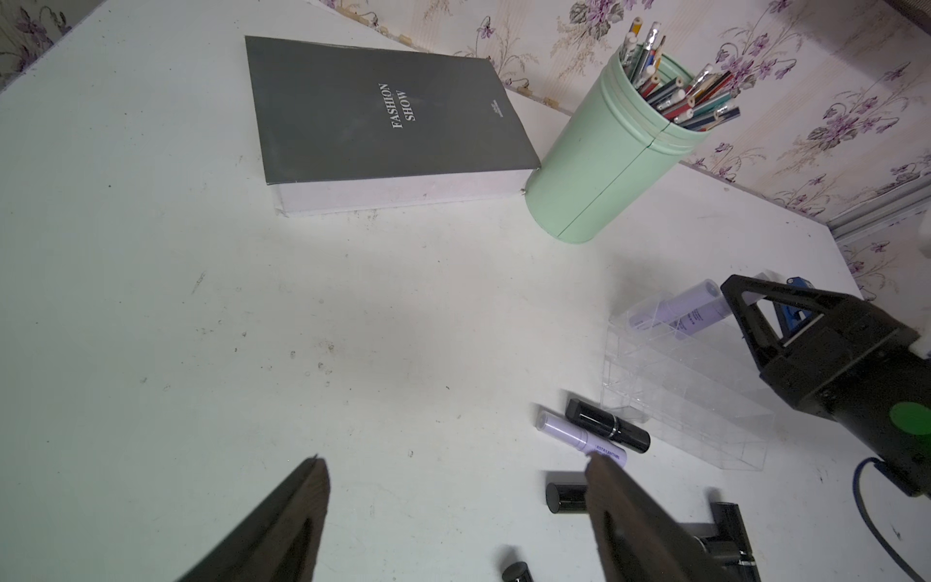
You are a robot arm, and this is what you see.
1. The lilac tube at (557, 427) is the destination. Which way should the grey book be pushed: left or right?
right
2. Is the grey book wider than what fits between fingers that open to 22 cm?
no
3. The lilac tube remains still. In the picture, must the organizer at (618, 144) travel down or up to get to it?
down
4. To get the grey book over to the organizer at (618, 144), would it have to go right or left in the image?
right
5. Does the grey book need to move down or up in the image so that it reaches the lilac tube?
down
